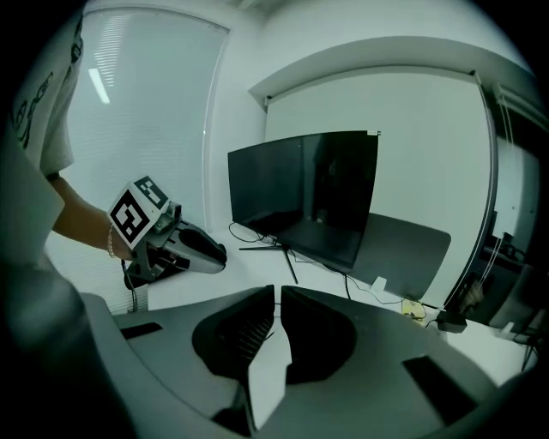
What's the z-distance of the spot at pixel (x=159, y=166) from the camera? about 57.0 centimeters
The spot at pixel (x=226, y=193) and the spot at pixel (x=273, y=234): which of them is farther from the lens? the spot at pixel (x=226, y=193)
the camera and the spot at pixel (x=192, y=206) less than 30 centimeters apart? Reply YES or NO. NO
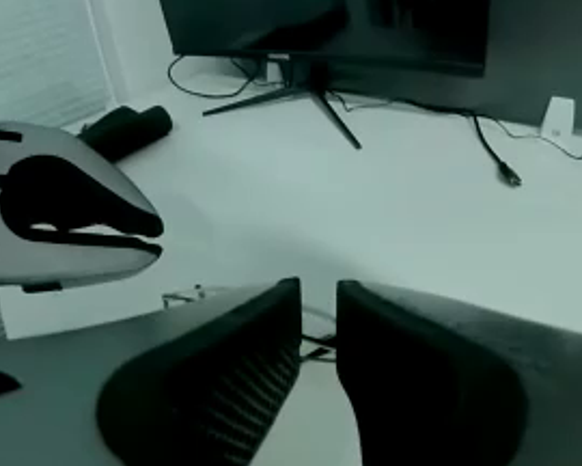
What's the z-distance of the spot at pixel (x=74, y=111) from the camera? about 74.8 centimeters
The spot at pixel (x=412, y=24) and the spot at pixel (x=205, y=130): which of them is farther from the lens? the spot at pixel (x=205, y=130)
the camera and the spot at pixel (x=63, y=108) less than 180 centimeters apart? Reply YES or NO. YES
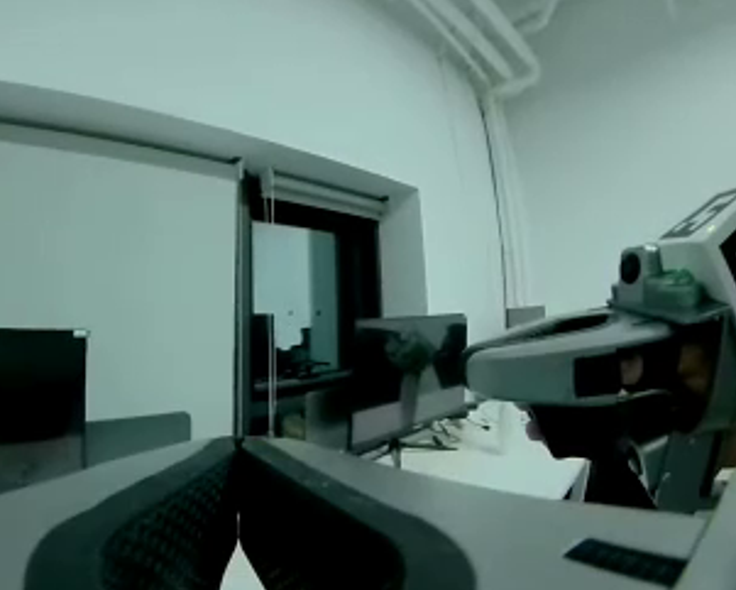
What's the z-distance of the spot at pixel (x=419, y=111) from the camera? about 197.2 centimeters
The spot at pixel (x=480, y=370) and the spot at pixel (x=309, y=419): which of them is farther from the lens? the spot at pixel (x=309, y=419)
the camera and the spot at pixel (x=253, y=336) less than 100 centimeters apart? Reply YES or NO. NO
